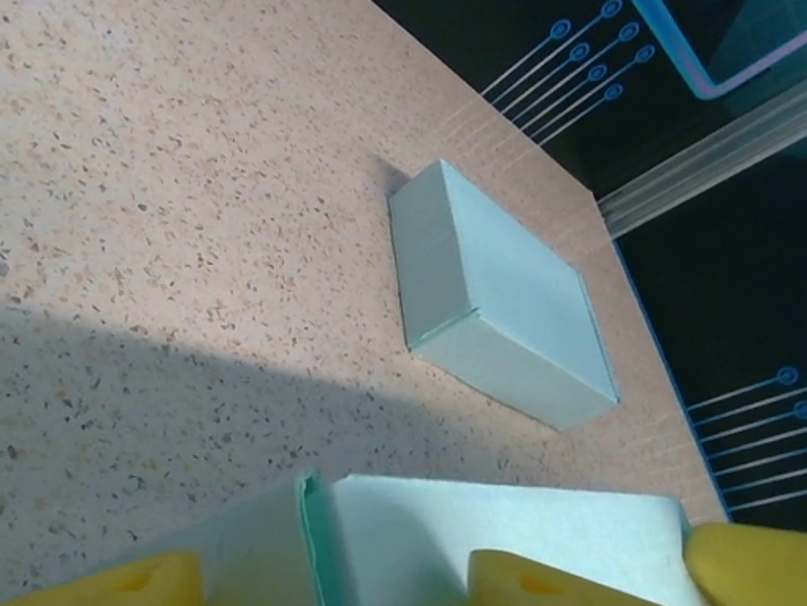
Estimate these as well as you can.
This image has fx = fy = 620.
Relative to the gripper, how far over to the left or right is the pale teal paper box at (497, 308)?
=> My estimate is 0.081 meters to the right.
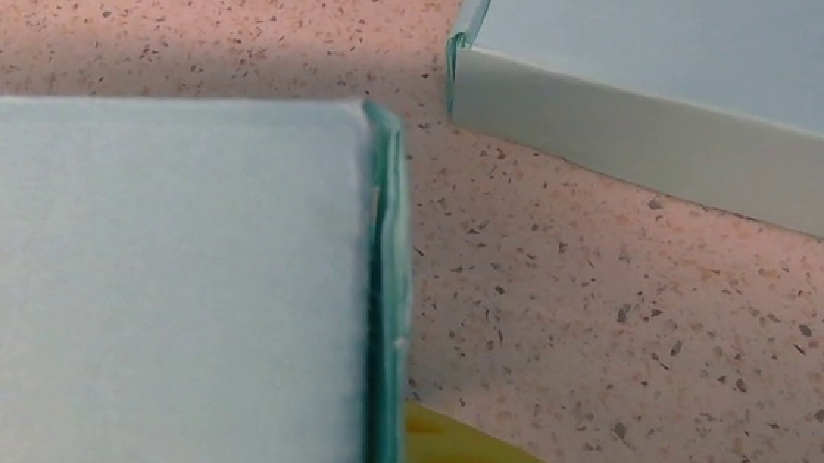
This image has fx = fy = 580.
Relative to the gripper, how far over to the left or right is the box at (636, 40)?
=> My estimate is 0.071 meters to the right.
